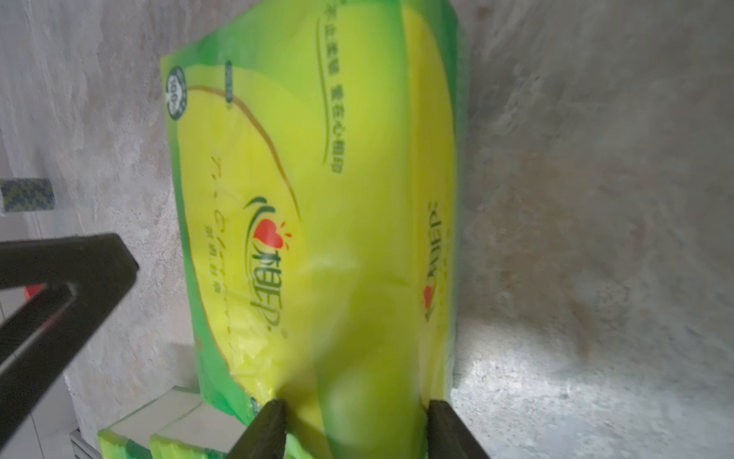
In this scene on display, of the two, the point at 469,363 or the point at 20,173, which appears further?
the point at 20,173

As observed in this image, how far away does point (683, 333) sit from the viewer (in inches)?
3.73

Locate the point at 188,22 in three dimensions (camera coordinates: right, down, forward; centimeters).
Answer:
(-11.9, -12.8, 19.7)

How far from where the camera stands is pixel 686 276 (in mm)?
93

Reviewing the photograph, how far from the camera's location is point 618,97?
3.78 inches

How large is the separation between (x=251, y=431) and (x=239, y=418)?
44 mm

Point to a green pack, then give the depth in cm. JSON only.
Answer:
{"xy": [311, 171], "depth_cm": 7.6}

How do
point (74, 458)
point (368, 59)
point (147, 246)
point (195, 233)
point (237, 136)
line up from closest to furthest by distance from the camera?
point (368, 59)
point (237, 136)
point (195, 233)
point (147, 246)
point (74, 458)

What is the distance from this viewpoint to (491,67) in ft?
0.368

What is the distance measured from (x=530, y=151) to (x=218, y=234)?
11.5 cm

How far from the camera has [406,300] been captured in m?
0.072

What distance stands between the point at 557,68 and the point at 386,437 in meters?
0.119

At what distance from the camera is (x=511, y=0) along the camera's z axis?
0.107m

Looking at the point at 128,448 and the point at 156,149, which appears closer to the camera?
the point at 128,448

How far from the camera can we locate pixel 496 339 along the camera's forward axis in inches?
4.84

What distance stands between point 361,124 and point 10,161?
2.481 feet

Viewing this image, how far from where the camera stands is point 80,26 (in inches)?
11.04

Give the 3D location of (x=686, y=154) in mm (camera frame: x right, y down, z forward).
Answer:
(92, -20, 90)
